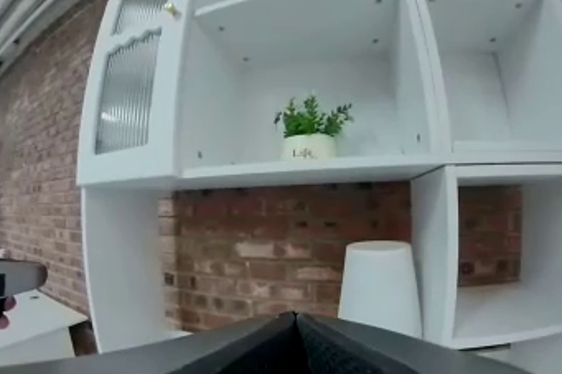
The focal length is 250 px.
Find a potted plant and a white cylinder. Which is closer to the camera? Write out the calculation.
Potted plant: pixel (312, 130), depth ~ 49.2 cm
White cylinder: pixel (378, 294), depth ~ 36.4 cm
Comparison: 36.4 < 49.2
Answer: white cylinder
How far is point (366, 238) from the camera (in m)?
0.61
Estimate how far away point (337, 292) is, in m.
0.63
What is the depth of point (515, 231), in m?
0.52
